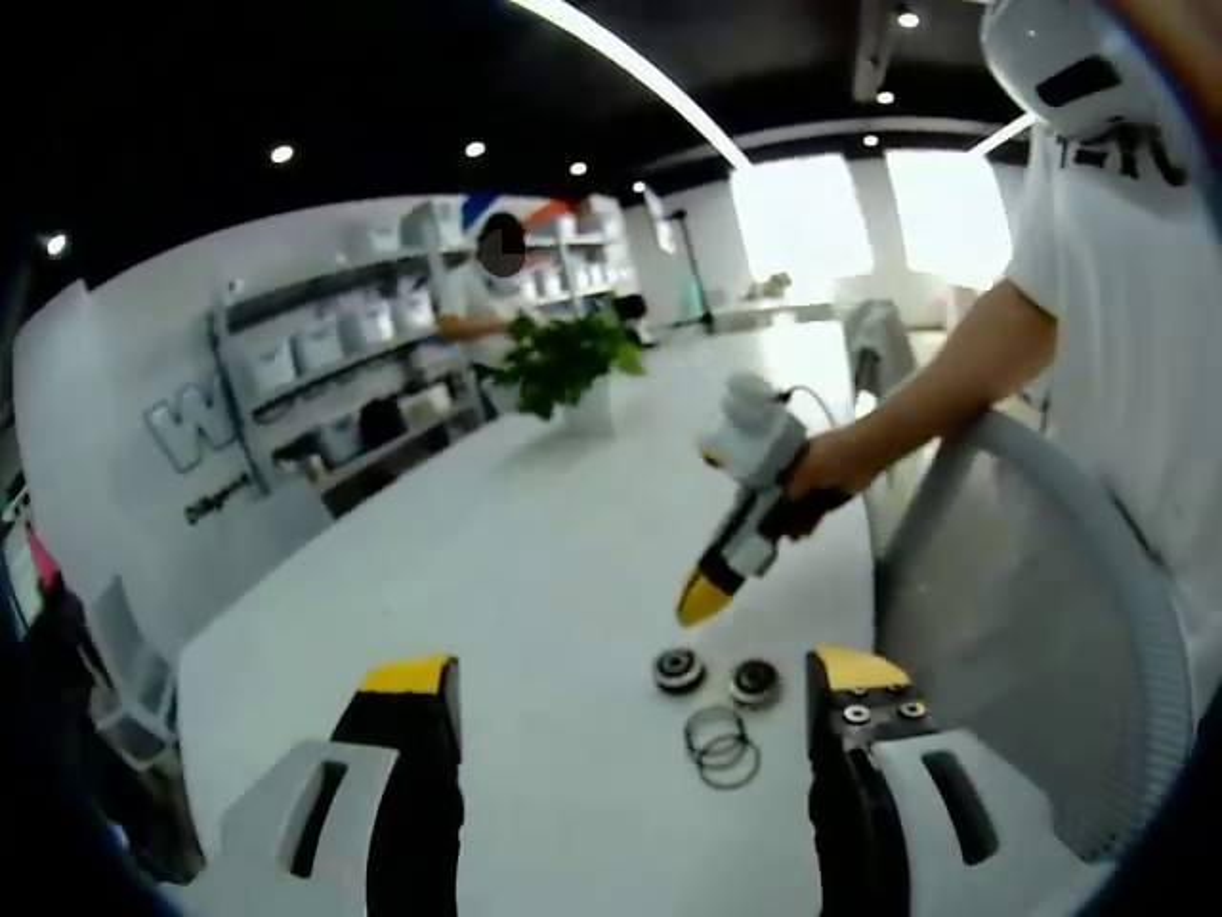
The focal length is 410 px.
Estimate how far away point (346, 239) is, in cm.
203.5
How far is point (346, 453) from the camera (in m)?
1.942
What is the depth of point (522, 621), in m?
0.420
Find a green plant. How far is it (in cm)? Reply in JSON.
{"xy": [554, 363], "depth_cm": 86.0}
